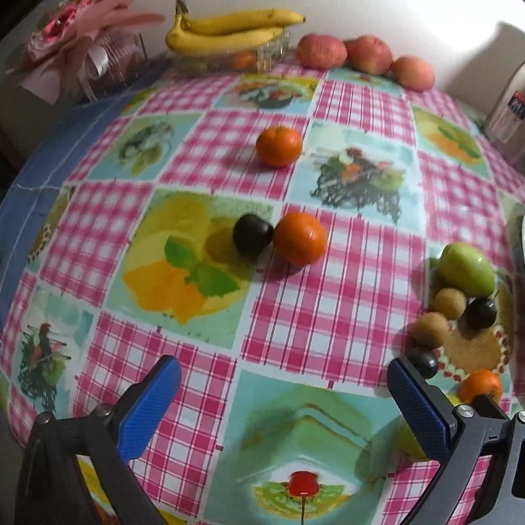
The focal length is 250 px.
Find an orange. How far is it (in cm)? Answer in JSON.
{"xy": [299, 234], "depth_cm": 15.0}
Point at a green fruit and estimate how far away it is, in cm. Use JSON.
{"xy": [465, 268], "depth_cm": 14.3}
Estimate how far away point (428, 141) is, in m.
0.224
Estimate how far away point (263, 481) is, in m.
0.122
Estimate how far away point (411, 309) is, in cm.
16.5
